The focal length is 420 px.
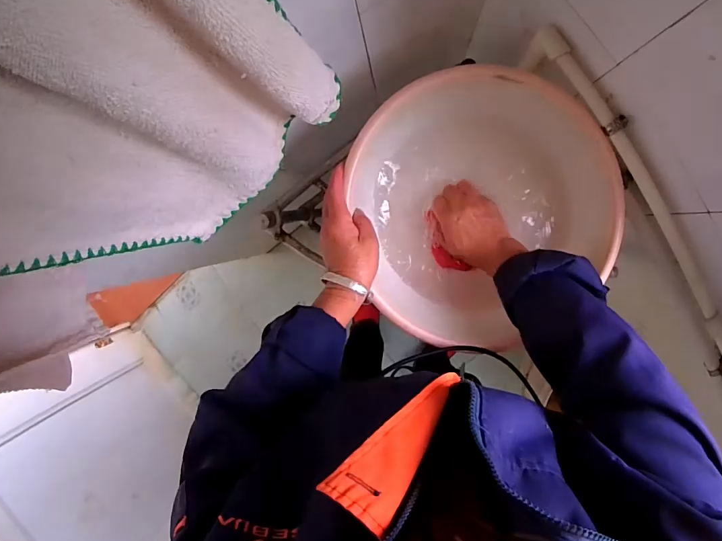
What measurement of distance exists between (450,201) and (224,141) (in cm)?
33.7

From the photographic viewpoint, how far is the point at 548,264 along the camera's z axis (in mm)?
410

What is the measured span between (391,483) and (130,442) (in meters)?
1.21

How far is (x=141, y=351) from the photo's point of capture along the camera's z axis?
138.4cm

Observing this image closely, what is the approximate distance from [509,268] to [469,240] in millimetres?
74

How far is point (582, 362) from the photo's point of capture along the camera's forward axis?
12.80 inches

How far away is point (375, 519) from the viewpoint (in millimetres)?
183

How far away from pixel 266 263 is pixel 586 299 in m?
1.08

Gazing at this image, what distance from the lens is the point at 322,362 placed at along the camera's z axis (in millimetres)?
408

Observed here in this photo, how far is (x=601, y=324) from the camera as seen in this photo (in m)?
0.33

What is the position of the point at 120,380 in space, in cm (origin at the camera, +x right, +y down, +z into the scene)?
(-86.4, 38.6, 124.6)

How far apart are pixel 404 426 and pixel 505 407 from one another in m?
0.08

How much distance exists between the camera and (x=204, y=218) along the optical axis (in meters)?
0.40

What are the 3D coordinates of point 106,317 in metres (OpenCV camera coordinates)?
(-1.037, 0.195, 1.435)

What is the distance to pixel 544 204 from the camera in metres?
0.53

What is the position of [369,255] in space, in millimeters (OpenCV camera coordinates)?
(9, -16, 439)

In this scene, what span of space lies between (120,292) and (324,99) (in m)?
1.43

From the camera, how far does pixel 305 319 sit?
425 mm
